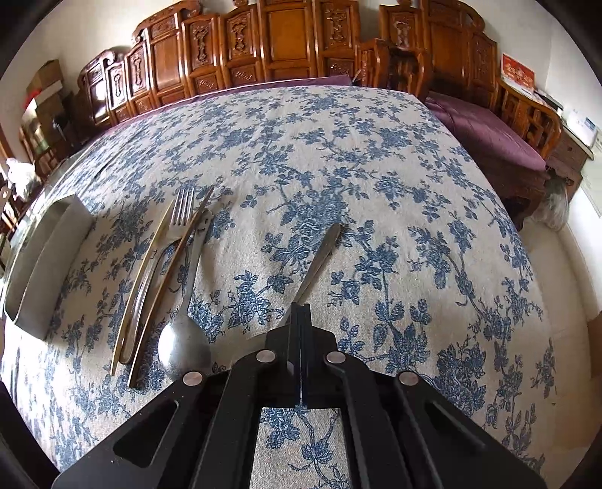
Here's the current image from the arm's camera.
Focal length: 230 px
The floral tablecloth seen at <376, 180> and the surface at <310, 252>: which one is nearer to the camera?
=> surface at <310, 252>
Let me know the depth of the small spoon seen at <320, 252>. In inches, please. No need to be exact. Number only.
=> 7
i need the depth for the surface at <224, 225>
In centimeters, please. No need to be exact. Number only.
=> 20
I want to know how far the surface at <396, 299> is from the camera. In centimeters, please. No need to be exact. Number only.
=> 15
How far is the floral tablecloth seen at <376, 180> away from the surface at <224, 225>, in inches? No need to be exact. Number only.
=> 6
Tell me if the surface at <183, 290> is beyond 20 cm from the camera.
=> no
